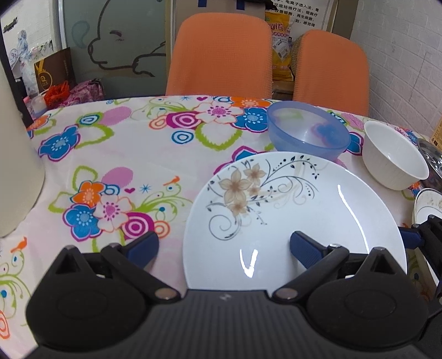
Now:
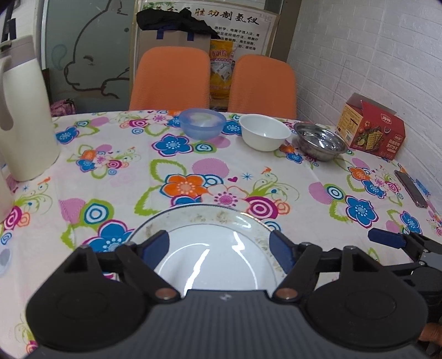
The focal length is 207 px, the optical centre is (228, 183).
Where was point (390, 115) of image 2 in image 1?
out of view
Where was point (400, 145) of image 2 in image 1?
out of view
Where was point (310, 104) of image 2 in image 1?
[381, 96]
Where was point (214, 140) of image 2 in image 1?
hidden
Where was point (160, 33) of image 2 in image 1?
[203, 1]
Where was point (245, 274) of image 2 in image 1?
out of view
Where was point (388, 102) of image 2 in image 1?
out of view
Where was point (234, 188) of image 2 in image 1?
hidden
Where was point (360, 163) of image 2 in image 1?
out of view
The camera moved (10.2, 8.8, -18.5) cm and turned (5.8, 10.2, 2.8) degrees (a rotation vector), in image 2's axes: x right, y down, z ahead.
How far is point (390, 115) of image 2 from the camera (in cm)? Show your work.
Same point in image 1: out of view, so can't triangulate
Estimated depth ≈ 49.9 cm
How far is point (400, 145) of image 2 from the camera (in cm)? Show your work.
Same point in image 1: out of view, so can't triangulate
Estimated depth ≈ 52.6 cm
